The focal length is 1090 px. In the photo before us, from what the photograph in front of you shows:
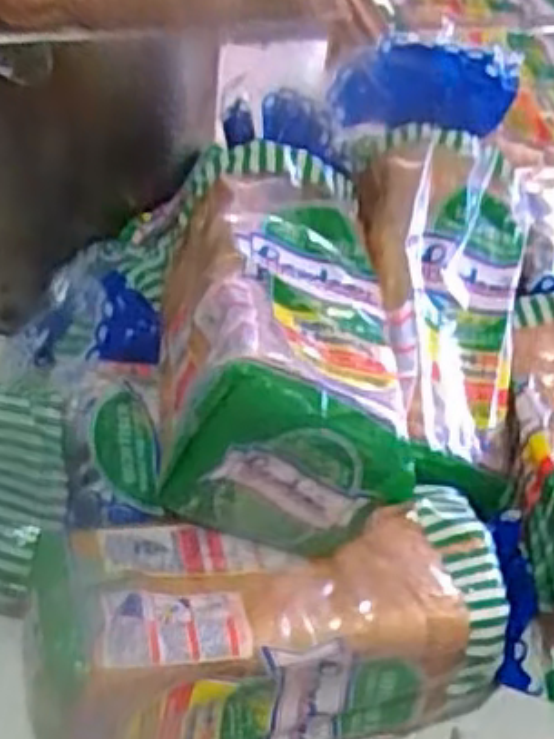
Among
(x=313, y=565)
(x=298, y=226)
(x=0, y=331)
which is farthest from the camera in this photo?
(x=0, y=331)

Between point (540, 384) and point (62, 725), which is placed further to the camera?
point (540, 384)

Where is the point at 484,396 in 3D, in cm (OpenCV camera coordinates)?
(13.1, 2.0, 71.4)

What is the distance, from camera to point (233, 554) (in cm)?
61.6

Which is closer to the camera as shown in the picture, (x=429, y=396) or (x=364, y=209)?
(x=429, y=396)

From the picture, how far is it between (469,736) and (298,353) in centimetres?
25.8

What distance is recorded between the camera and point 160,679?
55.5cm

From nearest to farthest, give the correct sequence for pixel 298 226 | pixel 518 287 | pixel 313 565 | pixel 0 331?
pixel 313 565 → pixel 298 226 → pixel 518 287 → pixel 0 331

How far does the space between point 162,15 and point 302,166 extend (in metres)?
0.15

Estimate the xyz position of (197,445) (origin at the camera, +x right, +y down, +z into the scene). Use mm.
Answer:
(-44, 42, 591)

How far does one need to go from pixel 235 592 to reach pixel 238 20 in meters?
0.33

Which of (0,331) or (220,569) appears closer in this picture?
(220,569)

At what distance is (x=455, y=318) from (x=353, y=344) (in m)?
0.11

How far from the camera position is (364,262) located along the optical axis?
73.1 centimetres

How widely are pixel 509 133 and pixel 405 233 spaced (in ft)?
0.72

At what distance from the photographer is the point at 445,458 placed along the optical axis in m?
0.69

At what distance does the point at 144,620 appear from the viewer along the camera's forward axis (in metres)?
0.56

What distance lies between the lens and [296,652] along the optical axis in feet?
1.86

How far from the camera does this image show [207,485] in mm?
603

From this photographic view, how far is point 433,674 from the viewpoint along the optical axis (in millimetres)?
618

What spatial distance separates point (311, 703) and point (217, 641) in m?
0.08

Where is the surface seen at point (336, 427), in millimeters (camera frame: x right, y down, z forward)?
(31, 32, 580)

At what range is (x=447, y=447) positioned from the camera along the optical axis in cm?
68.8
